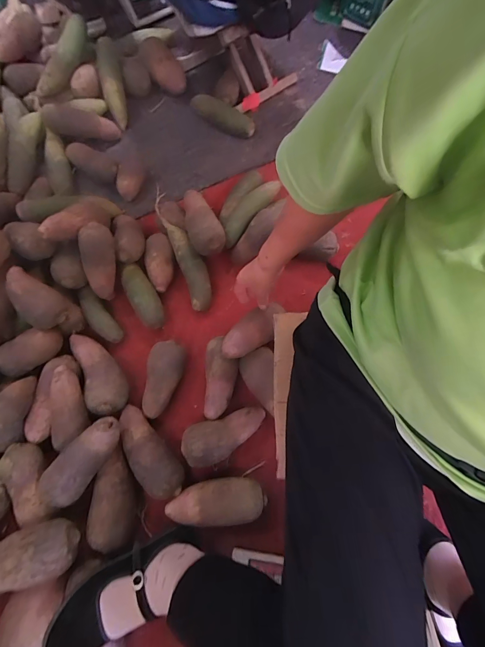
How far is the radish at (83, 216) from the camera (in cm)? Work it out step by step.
Edges: (38, 231), (116, 206)
True size: about 17.4 cm
Size in pixels = sqrt((116 - 38)^2 + (231 - 206)^2) = 82 px
Focal length: about 320 px
Distance from the camera = focal length * true size / size in pixels = 320 * 17.4 / 82 = 67.9 cm
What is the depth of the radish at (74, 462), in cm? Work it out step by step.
Edges: (117, 420), (45, 503)
True size: about 19.1 cm
Size in pixels = sqrt((117 - 45)^2 + (503 - 420)^2) = 110 px
Distance from the camera = focal length * true size / size in pixels = 320 * 19.1 / 110 = 55.6 cm
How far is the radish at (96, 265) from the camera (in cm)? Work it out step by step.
Edges: (94, 222), (103, 299)
True size: about 15.7 cm
Size in pixels = sqrt((103 - 94)^2 + (299 - 222)^2) = 78 px
Distance from the camera = focal length * true size / size in pixels = 320 * 15.7 / 78 = 64.4 cm
